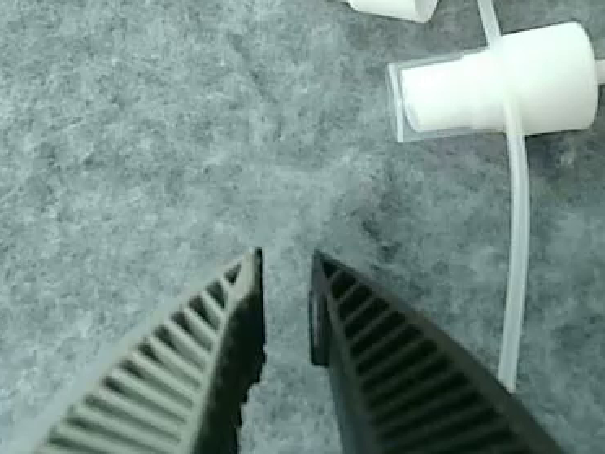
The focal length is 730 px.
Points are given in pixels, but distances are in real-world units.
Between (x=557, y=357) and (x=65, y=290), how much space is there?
109 mm

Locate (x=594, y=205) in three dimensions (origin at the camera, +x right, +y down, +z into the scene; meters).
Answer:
(0.064, -0.005, 0.158)

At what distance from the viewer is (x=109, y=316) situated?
6.56 inches

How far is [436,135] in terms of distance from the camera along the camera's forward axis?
15.9cm

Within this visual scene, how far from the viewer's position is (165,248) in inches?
6.62

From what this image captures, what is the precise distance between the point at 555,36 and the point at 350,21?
0.163 feet

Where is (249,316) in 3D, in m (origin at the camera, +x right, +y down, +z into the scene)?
(-0.009, 0.015, 0.124)

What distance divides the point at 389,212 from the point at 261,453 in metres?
0.06

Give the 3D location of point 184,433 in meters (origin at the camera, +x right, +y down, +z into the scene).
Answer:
(-0.014, 0.025, 0.093)

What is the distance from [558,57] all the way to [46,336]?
0.410ft

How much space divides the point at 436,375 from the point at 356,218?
0.215ft

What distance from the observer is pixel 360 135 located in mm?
167

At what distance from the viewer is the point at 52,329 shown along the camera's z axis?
16.8 cm

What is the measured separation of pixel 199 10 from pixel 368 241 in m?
0.07

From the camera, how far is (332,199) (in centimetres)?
16.5

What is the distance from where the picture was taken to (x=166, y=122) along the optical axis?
174 millimetres

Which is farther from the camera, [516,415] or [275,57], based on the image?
[275,57]

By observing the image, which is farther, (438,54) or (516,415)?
(438,54)

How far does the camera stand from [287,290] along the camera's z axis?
6.37 inches

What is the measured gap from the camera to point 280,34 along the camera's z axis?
175 mm

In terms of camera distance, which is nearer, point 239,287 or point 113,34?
point 239,287
